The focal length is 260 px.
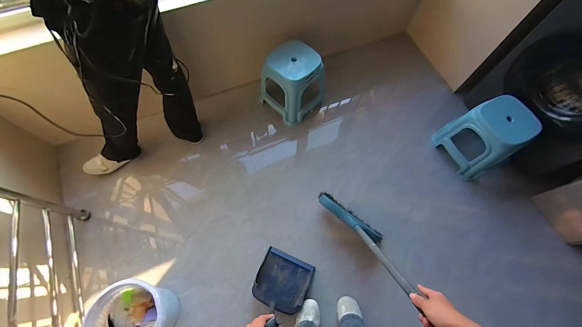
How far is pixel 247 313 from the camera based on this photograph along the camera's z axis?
3.735ft

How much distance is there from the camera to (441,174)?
1.394m

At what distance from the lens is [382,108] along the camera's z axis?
76.79 inches

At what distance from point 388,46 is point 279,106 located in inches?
36.44

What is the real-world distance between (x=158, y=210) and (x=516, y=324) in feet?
7.935

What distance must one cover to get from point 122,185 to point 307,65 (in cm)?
167.4

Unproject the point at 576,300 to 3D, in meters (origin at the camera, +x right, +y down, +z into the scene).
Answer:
(1.253, 0.599, 1.121)

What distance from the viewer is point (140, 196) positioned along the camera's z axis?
2.125m

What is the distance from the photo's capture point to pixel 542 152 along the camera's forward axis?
120.7 centimetres

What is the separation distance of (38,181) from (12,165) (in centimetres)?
13.2

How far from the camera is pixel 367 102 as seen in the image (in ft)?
7.654

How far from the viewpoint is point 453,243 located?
49.21 inches

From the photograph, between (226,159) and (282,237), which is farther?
(226,159)

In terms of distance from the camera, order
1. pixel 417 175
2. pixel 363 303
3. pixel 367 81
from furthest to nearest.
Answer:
pixel 367 81
pixel 417 175
pixel 363 303

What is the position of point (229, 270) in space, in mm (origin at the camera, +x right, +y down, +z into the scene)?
(-290, 502, 1202)

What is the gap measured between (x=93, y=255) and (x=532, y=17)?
235.6 cm

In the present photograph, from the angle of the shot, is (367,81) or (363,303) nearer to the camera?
(363,303)

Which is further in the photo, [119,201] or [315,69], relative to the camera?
[119,201]

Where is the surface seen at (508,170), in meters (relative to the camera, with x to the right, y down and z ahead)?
(1.151, 0.038, 1.354)

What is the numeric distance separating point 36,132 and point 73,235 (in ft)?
1.832

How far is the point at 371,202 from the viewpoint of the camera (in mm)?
1333

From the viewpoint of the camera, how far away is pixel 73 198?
4.356 ft

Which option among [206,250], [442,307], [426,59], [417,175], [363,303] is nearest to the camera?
[442,307]
